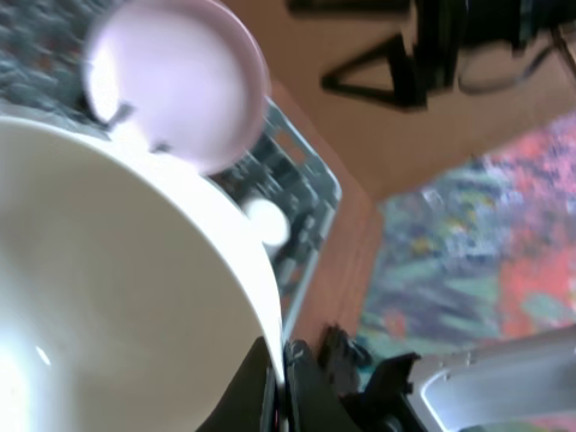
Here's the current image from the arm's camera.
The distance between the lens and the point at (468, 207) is 87.9 centimeters.
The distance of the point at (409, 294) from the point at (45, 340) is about 104.4 centimeters.
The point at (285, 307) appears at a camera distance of 43.1 centimeters.
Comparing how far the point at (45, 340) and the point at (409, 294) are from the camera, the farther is the point at (409, 294).
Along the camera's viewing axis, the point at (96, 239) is 11.7 centimeters out.
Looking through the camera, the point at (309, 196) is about 61.2 centimeters away.
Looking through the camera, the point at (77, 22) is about 44.6 centimeters away.
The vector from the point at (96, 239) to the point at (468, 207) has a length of 89.2 centimeters.
